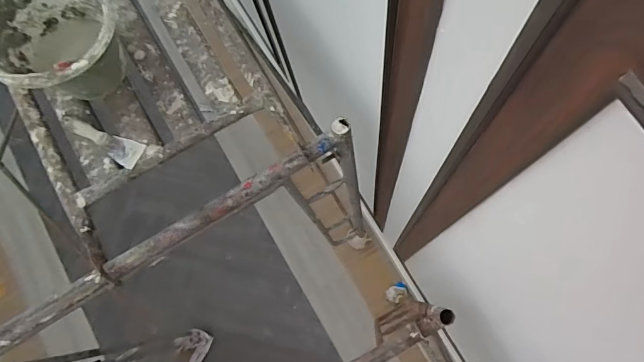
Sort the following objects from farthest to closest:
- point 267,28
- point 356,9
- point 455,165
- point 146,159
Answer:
point 267,28 > point 356,9 > point 146,159 > point 455,165

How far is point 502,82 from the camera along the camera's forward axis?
442 mm

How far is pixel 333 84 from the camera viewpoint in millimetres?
1762

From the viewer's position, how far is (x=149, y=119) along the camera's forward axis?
100.2cm

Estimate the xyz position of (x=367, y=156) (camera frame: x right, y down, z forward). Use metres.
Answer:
(0.216, -0.110, 1.915)

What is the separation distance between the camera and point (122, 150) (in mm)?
973

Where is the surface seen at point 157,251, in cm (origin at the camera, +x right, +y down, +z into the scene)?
(-35.5, 15.7, 94.3)

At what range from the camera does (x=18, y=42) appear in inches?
37.57

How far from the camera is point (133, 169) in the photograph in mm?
954

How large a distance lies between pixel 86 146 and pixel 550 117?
37.49 inches

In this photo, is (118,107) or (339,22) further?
(339,22)

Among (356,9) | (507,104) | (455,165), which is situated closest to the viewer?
(507,104)

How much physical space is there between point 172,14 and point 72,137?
36.7cm

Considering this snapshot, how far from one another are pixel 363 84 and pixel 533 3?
56.51 inches

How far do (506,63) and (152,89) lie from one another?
0.835 metres

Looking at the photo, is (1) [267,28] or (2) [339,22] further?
(1) [267,28]

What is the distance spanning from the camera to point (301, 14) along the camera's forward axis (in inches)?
62.73

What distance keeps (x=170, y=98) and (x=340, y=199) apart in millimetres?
1193

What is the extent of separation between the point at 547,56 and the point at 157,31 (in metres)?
0.932

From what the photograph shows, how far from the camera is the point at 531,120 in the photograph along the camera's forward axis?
0.437m

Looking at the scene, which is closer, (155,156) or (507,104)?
(507,104)

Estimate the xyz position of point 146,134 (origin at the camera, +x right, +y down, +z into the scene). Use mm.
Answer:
(-393, -102, 996)

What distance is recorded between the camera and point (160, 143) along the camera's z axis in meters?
0.997
